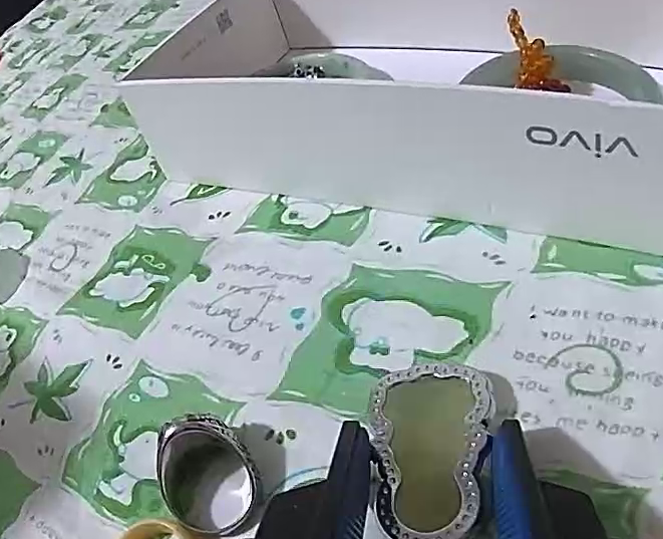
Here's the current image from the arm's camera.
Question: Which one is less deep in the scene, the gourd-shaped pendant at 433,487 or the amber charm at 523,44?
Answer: The gourd-shaped pendant is in front.

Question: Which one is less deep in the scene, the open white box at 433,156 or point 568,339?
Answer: Point 568,339 is in front.

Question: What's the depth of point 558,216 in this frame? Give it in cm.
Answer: Looks like 15.1 centimeters.

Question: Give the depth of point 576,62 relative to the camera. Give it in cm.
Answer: That's 19.0 centimeters.

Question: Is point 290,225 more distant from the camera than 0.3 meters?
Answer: No.

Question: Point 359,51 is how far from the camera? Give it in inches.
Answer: Around 10.0 inches.

